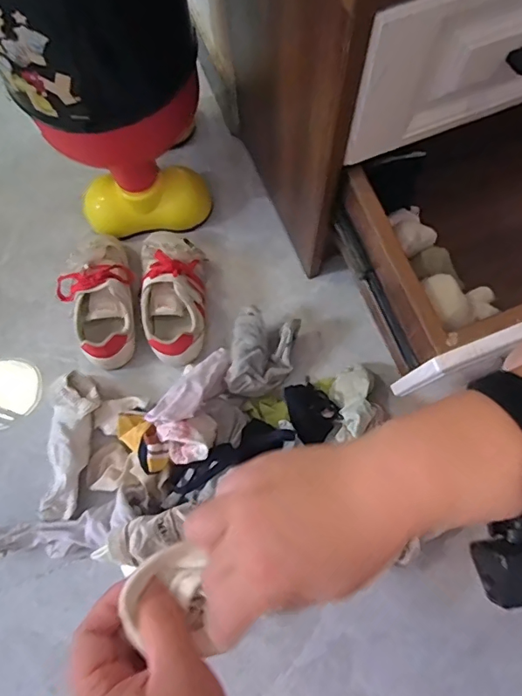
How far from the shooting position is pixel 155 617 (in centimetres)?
27.1

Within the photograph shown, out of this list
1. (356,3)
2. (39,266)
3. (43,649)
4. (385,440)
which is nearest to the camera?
(385,440)

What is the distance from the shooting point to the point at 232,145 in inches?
33.36

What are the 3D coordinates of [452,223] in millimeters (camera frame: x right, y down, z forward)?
(267, -173, 680)

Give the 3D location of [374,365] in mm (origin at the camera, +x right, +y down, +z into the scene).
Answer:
(165, 26, 707)

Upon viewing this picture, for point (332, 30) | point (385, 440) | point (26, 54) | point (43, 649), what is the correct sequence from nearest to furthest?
point (385, 440)
point (332, 30)
point (26, 54)
point (43, 649)

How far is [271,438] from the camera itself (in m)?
0.612

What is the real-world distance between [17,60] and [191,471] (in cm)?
48.9

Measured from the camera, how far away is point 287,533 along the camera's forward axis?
228 millimetres

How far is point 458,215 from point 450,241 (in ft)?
0.116

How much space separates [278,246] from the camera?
0.760m

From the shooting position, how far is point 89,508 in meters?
0.637

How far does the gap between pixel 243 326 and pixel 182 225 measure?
209 mm

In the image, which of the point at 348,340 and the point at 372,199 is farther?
the point at 348,340

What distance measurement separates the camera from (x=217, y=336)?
0.709 metres

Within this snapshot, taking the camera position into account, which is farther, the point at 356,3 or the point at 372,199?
the point at 372,199

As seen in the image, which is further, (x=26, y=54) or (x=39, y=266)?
(x=39, y=266)

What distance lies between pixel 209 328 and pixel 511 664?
0.571 m

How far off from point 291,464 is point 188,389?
1.172 feet

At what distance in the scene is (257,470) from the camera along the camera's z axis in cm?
26.6

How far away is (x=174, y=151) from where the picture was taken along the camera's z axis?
83.1 centimetres

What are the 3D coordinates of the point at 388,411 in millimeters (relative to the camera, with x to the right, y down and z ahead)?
(177, 87, 674)

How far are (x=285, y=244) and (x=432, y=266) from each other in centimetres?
27.0
